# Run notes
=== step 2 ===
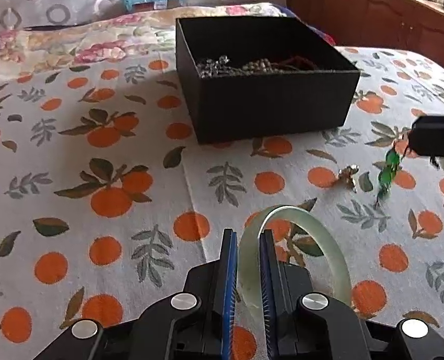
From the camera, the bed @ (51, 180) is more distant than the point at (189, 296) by 120 millimetres.
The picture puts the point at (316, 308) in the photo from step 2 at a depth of 74 millimetres.
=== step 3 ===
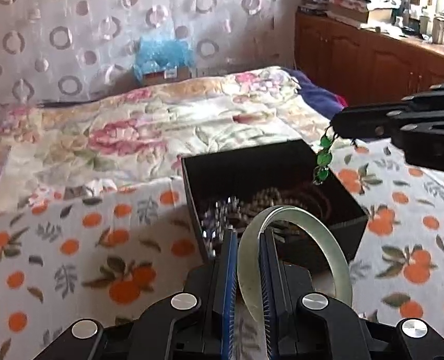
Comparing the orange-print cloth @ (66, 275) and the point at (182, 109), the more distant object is the point at (182, 109).
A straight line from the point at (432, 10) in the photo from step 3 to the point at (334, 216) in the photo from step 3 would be 1895 millimetres long.
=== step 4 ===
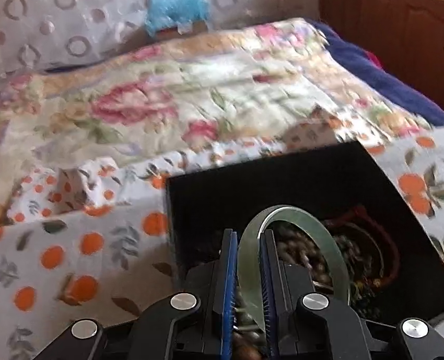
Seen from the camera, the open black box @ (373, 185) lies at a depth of 181 millimetres.
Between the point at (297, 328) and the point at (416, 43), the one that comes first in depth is the point at (297, 328).
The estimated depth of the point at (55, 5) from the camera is 1463 millimetres.
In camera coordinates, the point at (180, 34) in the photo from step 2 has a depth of 254 millimetres.
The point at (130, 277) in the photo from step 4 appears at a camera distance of 204 millimetres.
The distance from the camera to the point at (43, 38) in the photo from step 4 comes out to 1566 millimetres.
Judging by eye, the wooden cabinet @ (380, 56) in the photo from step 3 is 1443 millimetres from the camera.
